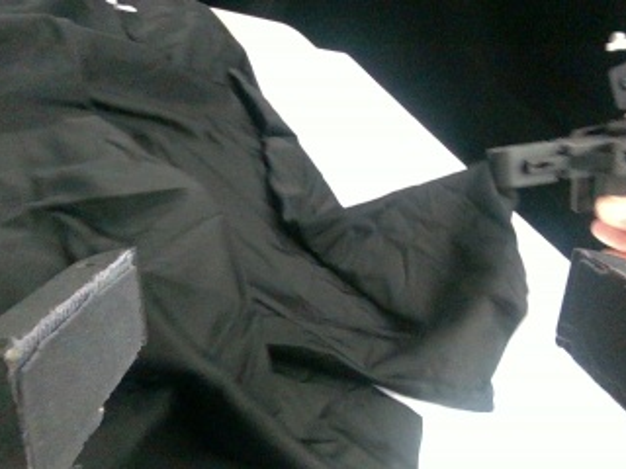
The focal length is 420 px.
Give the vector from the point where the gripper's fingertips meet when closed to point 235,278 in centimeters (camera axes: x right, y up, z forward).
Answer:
(-3.9, -1.0, 4.7)

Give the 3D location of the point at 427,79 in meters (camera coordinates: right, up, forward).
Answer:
(0.294, 0.399, 1.083)

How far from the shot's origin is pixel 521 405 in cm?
26.0

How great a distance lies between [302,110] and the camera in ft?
1.272

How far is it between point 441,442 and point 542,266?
28.7 centimetres

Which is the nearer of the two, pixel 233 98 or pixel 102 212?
pixel 102 212

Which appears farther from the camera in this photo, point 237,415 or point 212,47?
point 212,47

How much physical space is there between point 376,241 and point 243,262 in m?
0.084

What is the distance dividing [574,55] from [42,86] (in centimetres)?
101.8

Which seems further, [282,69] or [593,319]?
[282,69]

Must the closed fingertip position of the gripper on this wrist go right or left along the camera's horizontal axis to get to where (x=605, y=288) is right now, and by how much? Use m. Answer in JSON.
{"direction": "right", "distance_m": 0.044}

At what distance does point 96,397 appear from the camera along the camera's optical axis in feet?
0.226

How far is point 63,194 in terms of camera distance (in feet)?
0.558

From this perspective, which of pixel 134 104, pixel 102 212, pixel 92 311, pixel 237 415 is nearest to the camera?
pixel 92 311

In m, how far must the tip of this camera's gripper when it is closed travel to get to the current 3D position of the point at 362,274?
0.136

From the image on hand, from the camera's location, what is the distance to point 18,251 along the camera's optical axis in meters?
0.156

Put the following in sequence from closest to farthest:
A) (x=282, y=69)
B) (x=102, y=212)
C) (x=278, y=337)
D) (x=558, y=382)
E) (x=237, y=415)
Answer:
(x=237, y=415) < (x=102, y=212) < (x=278, y=337) < (x=558, y=382) < (x=282, y=69)

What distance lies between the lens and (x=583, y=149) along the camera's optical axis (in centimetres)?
25.4

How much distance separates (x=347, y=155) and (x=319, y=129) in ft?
0.112

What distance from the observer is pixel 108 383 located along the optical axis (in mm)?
72

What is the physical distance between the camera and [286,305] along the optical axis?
209 millimetres

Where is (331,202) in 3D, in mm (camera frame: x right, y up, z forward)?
(13, 22, 290)

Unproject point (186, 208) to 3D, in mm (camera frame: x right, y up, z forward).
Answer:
(-50, 10, 167)

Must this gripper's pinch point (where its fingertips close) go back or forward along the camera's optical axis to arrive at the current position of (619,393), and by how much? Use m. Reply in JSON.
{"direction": "back", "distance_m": 0.037}

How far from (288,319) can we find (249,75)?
8.34 inches

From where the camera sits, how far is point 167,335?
0.125 metres

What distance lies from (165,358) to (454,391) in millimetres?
161
